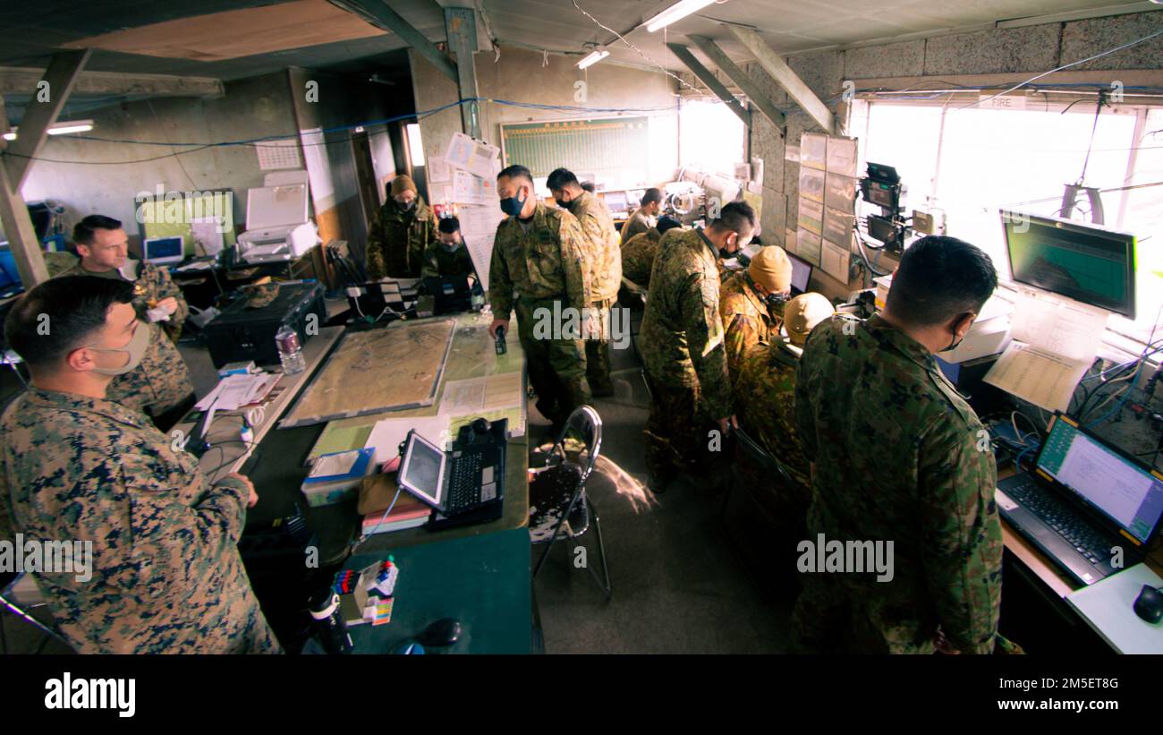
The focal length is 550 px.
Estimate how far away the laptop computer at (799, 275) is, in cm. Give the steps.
Edges: (793, 254), (798, 293)
True size ≈ 30.8 cm
Apparent size = √((798 − 793)² + (293 − 254)²) = 39 px
Depth = focal length × true size ÷ apparent size = 550 × 30.8 ÷ 39 = 434.4 cm
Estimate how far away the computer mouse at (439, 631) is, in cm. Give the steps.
Edges: (417, 641), (461, 627)
True size ≈ 12.4 cm
Apparent size = √((461 − 417)² + (641 − 627)²) = 46 px
Depth = focal length × true size ÷ apparent size = 550 × 12.4 ÷ 46 = 148.3 cm
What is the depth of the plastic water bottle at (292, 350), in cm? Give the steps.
Edges: (284, 326), (296, 374)
True size ≈ 26.7 cm
Apparent size = √((296 − 284)² + (374 − 326)²) = 49 px
Depth = focal length × true size ÷ apparent size = 550 × 26.7 ÷ 49 = 299.7 cm
